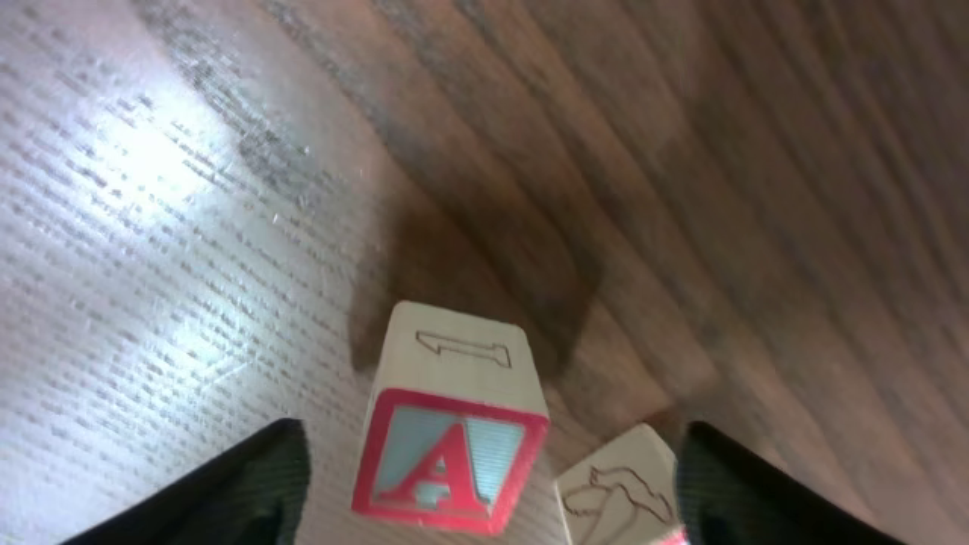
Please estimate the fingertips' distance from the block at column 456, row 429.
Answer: about 15 millimeters
